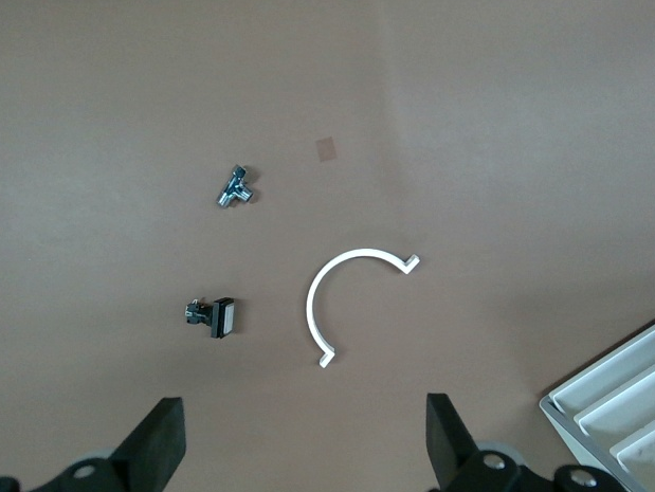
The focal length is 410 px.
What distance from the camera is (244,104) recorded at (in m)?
0.56

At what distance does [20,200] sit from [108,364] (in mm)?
259

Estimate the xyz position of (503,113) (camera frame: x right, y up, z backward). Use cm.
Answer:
(23.8, 17.9, -54.9)

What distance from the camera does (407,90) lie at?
1.803 feet

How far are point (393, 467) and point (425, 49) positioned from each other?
588mm

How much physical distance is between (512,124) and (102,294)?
0.62 metres

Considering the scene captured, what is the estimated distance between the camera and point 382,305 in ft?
1.88

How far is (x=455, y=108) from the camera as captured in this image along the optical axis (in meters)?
0.55

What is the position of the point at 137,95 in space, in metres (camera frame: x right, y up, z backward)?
(-0.258, 0.204, -0.558)

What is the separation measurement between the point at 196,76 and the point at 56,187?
0.25m

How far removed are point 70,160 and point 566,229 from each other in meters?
0.69

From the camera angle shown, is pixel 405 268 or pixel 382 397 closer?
pixel 405 268

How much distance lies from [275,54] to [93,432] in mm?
595

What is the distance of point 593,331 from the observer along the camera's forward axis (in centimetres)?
56.9

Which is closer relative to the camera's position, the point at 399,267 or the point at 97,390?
the point at 399,267

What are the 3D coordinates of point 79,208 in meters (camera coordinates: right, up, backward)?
(-0.344, 0.051, -0.571)

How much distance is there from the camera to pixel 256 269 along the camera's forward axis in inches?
22.53

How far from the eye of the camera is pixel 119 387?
0.59 m

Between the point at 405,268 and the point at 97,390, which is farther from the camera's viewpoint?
the point at 97,390

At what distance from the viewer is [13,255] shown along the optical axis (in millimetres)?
578

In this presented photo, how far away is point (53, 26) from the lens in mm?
553
